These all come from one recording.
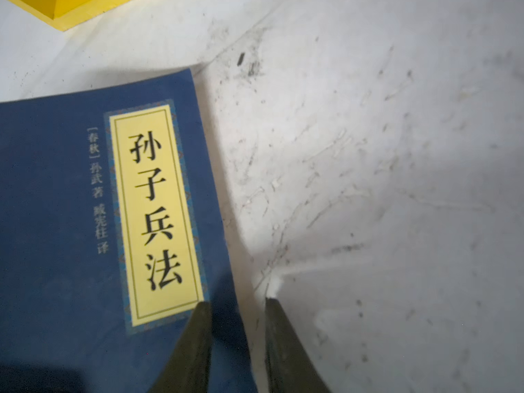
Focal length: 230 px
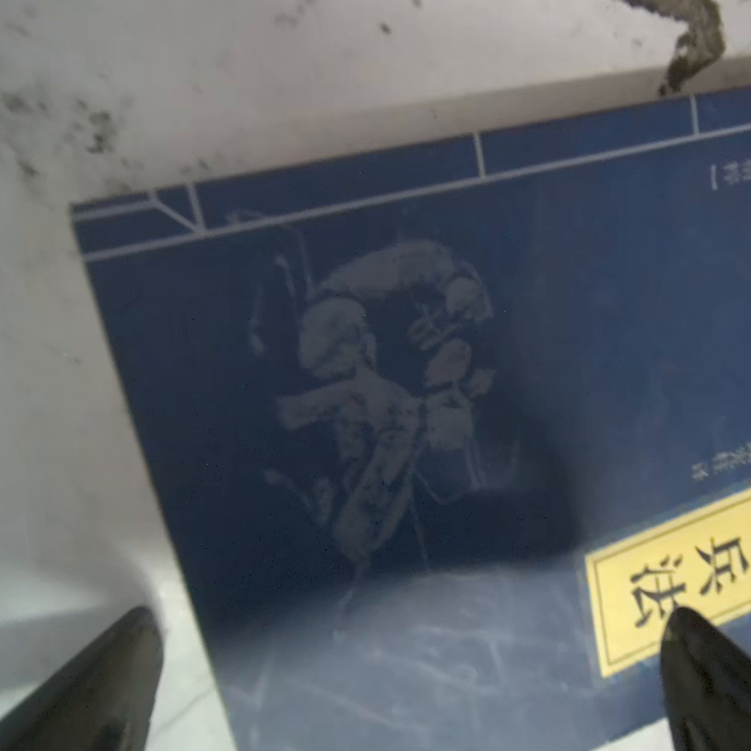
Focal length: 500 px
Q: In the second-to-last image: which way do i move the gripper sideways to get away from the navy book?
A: right
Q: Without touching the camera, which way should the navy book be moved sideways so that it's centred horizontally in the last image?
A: left
